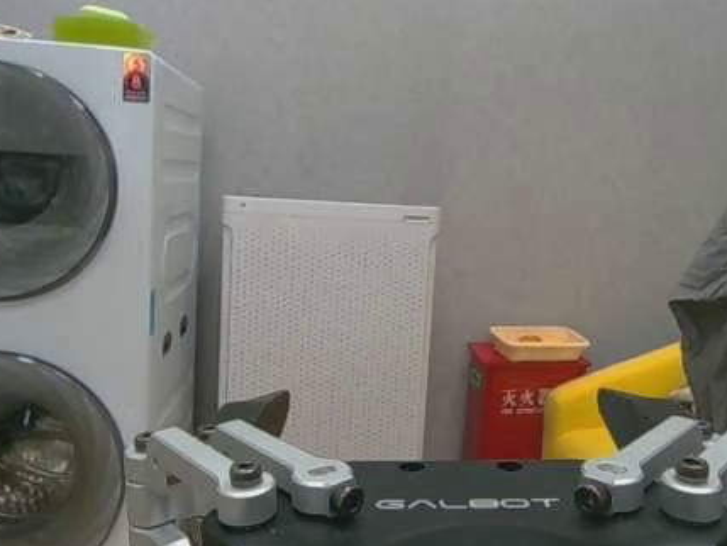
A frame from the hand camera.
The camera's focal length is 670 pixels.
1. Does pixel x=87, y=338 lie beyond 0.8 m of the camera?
yes
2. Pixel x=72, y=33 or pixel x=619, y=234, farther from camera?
pixel x=619, y=234
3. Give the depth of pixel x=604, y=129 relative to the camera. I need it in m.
2.06 m
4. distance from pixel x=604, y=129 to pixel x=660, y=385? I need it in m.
0.81 m
